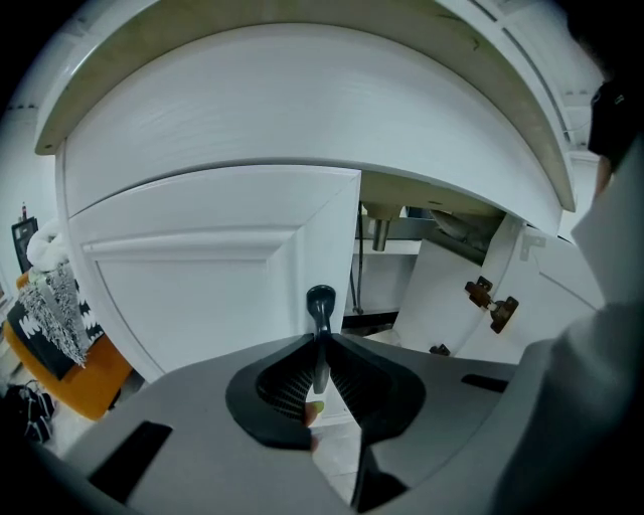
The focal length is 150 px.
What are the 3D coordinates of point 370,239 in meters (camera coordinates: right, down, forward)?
(0.185, -0.069, 0.545)

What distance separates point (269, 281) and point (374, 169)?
0.090 metres

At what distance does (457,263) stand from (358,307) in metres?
0.408

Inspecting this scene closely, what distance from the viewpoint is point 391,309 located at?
72.4 centimetres

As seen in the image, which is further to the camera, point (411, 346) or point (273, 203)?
point (411, 346)

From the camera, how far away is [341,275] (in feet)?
0.344

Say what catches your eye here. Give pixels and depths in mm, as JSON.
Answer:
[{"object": "dark handle", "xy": [320, 303], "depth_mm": 103}]

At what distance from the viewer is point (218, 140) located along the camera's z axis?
0.052 metres

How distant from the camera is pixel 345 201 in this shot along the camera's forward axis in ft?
0.291

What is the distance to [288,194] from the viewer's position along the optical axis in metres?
0.069

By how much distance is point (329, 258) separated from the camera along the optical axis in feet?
0.317

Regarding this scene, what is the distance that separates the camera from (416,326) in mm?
376

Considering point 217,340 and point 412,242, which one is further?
point 412,242

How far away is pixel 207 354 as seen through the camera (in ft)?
0.402

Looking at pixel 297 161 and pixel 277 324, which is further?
pixel 277 324

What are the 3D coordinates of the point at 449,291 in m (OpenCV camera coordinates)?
(0.282, 0.072, 0.272)

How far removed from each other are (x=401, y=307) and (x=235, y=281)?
51.3 centimetres

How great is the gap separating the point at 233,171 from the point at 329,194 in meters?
0.054
